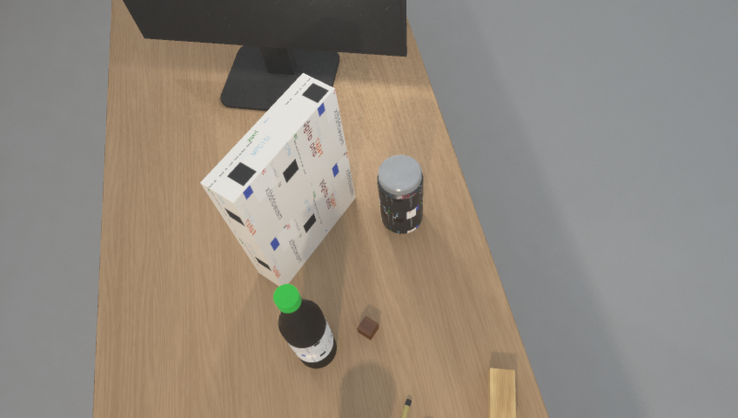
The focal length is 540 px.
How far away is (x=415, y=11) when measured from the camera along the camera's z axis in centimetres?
208.0

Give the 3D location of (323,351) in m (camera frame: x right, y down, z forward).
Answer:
(-0.064, 0.199, 0.757)

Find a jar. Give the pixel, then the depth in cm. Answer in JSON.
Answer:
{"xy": [400, 193], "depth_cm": 79.9}

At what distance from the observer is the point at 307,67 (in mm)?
1103

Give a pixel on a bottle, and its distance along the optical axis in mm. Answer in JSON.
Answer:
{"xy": [305, 327], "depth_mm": 677}

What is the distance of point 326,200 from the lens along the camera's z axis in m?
0.86

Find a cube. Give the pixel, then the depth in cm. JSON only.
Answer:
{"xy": [367, 327], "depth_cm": 81.5}

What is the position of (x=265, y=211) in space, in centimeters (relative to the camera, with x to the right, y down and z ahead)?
(-13.6, 0.3, 70.7)

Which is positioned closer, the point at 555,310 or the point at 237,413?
the point at 237,413

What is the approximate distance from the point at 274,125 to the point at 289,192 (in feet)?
0.33

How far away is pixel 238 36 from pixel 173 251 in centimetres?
41.4

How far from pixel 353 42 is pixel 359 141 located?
0.18 m

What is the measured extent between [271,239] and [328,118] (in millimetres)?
185

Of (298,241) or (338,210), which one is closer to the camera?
(298,241)

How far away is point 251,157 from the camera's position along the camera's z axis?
0.67 meters

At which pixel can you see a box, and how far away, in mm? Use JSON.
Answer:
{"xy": [285, 180], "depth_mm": 715}

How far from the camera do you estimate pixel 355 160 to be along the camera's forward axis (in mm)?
994

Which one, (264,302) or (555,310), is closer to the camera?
(264,302)

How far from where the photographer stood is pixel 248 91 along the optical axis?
3.552 ft

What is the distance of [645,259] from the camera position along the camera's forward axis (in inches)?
59.96

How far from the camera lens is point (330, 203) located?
2.863 feet
